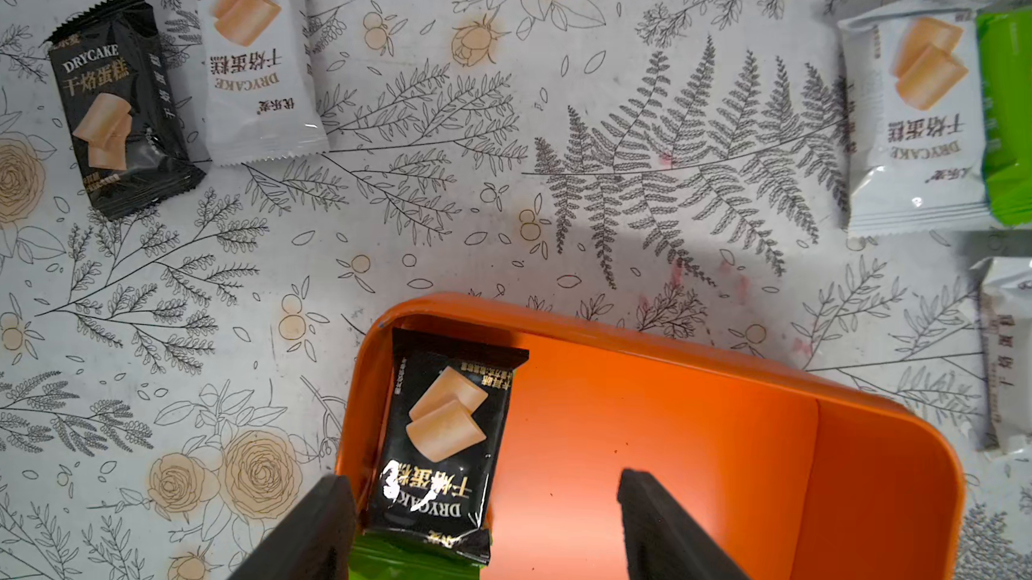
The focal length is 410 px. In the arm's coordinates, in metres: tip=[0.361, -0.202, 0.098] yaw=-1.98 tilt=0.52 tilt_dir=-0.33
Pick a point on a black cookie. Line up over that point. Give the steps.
Black cookie: pixel (444, 436)
Spot straight below the gripper: (486, 413)
Gap right in the image ≈ -0.016 m
Gap up in the image ≈ -0.008 m
Image right, in the arm's axes = (cos(yaw), sin(yaw)) = (cos(-1.98), sin(-1.98)) = (-0.398, -0.917)
Image up, in the arm's axes = (-sin(yaw), cos(yaw)) = (0.917, -0.398)
Move = gap right × image right + gap up × image up = -0.016 × (-0.398, -0.917) + (-0.008) × (0.917, -0.398) = (-0.001, 0.018) m
Goal = tip + move = (0.361, -0.202) + (-0.001, 0.018) = (0.360, -0.184) m
Distance to move = √((-0.001)² + 0.018²) = 0.018 m
Lined up before moving (within 0.02 m)? 0.018 < 0.02, so yes
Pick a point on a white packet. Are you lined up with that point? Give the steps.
White packet: pixel (256, 55)
Spot straight below the gripper: (486, 413)
Gap right in the image ≈ -0.099 m
Gap up in the image ≈ 0.136 m
Image right, in the arm's axes = (cos(yaw), sin(yaw)) = (cos(-1.98), sin(-1.98)) = (-0.398, -0.917)
Image up, in the arm's axes = (-sin(yaw), cos(yaw)) = (0.917, -0.398)
Move = gap right × image right + gap up × image up = -0.099 × (-0.398, -0.917) + 0.136 × (0.917, -0.398) = (0.164, 0.037) m
Goal = tip + move = (0.361, -0.202) + (0.164, 0.037) = (0.525, -0.165) m
Distance to move = √(0.164² + 0.037²) = 0.168 m
Lined up (within 0.02 m)? 0.168 ≥ 0.02, so no
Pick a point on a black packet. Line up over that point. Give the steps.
Black packet: pixel (121, 104)
Spot straight below the gripper: (486, 413)
Gap right in the image ≈ -0.160 m
Gap up in the image ≈ 0.117 m
Image right, in the arm's axes = (cos(yaw), sin(yaw)) = (cos(-1.98), sin(-1.98)) = (-0.398, -0.917)
Image up, in the arm's axes = (-sin(yaw), cos(yaw)) = (0.917, -0.398)
Move = gap right × image right + gap up × image up = -0.160 × (-0.398, -0.917) + 0.117 × (0.917, -0.398) = (0.171, 0.100) m
Goal = tip + move = (0.361, -0.202) + (0.171, 0.100) = (0.532, -0.102) m
Distance to move = √(0.171² + 0.100²) = 0.198 m
Lined up before moving (within 0.02 m)? 0.198 ≥ 0.02, so no
